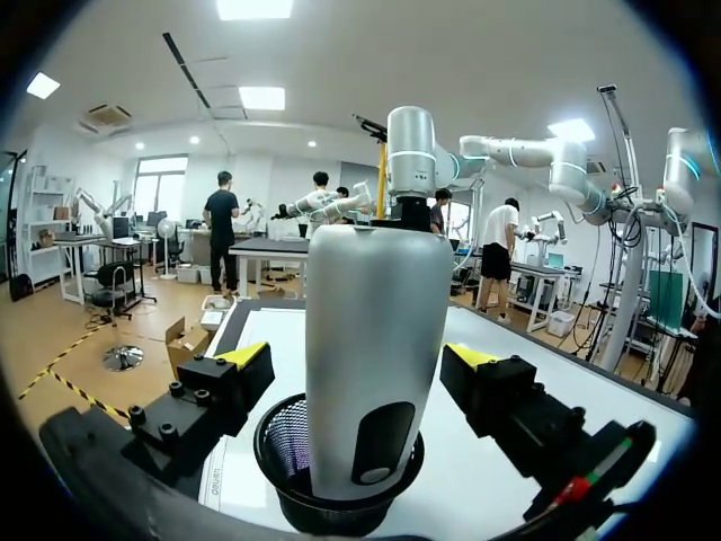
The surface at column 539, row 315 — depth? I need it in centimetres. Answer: Approximately 285.0 centimetres.
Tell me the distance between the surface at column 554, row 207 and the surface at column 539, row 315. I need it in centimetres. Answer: Approximately 310.5 centimetres.
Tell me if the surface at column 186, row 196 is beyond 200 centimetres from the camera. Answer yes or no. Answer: Yes.
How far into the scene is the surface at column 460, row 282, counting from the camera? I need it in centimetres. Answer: Approximately 262.0 centimetres.
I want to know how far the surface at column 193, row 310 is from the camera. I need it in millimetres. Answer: Approximately 2082 millimetres.
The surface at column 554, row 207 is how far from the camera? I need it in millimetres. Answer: Approximately 4147 millimetres.
